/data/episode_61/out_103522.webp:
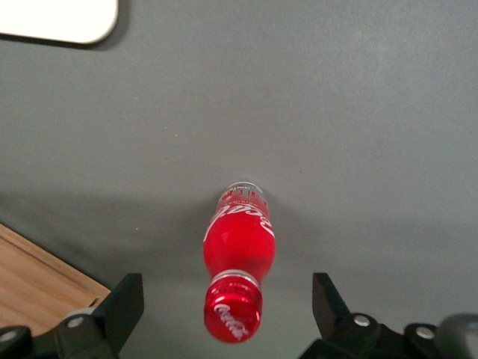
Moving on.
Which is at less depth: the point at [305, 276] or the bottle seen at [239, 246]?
bottle seen at [239, 246]

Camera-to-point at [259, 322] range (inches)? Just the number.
5

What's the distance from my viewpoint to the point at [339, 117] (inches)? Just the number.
12

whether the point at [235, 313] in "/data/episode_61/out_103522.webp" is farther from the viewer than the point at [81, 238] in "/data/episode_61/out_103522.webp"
No

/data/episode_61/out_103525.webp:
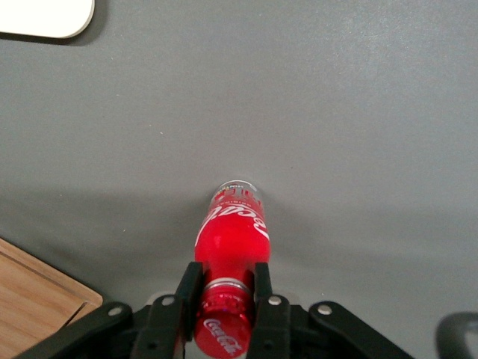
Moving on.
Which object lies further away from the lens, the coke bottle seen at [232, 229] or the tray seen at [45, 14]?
tray

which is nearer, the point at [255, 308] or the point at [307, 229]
point at [255, 308]

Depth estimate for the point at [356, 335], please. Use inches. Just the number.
3

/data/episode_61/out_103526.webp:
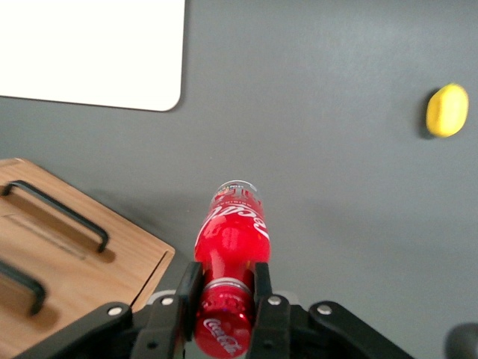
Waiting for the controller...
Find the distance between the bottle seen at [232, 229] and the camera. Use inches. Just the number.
7

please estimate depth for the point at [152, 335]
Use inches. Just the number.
3

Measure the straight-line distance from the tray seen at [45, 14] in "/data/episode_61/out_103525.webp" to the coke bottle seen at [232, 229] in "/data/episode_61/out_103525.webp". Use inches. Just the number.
10

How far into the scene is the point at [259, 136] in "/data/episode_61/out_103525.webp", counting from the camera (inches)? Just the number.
11

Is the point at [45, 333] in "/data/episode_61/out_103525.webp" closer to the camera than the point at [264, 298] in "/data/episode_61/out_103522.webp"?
Yes

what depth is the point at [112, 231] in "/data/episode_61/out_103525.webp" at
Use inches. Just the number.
12

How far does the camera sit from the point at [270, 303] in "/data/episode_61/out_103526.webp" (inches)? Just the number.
4

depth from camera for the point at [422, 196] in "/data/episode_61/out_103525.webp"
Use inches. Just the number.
12

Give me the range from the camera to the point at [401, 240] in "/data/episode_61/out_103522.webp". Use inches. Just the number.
13

